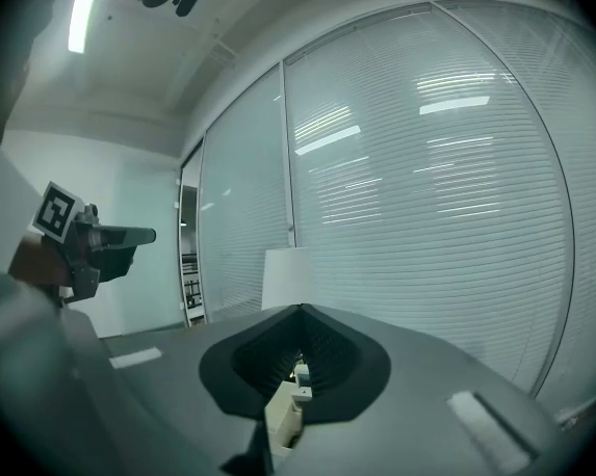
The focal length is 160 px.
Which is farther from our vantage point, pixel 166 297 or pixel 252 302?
pixel 166 297

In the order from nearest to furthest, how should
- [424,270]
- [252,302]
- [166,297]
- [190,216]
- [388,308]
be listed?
[424,270]
[388,308]
[252,302]
[166,297]
[190,216]

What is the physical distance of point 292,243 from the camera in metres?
0.664

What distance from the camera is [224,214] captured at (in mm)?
1019

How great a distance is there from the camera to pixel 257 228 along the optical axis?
2.679ft

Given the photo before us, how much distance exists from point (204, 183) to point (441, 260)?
5.363 feet

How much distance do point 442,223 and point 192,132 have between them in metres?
2.504

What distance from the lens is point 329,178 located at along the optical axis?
574mm

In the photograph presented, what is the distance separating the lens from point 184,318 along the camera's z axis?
181.5 centimetres

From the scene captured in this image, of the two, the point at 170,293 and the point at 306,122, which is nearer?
the point at 306,122

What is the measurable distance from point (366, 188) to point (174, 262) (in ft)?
7.734

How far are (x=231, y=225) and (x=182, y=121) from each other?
2.385 m

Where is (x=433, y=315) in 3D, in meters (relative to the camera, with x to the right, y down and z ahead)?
(0.418, 0.249, 0.372)

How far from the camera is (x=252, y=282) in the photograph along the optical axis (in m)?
0.856

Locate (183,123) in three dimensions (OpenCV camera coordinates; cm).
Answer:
(-182.9, -178.3, 180.4)

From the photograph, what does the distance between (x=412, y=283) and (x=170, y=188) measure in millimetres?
2620

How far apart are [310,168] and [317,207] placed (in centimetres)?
17.2

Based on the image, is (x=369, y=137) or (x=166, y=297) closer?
(x=369, y=137)

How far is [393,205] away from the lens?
44.6 centimetres

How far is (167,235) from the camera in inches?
68.86

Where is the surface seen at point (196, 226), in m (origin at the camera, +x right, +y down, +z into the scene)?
(-0.964, -0.104, 1.342)

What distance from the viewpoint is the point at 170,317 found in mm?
1657

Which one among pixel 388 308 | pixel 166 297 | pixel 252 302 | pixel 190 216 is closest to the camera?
pixel 388 308
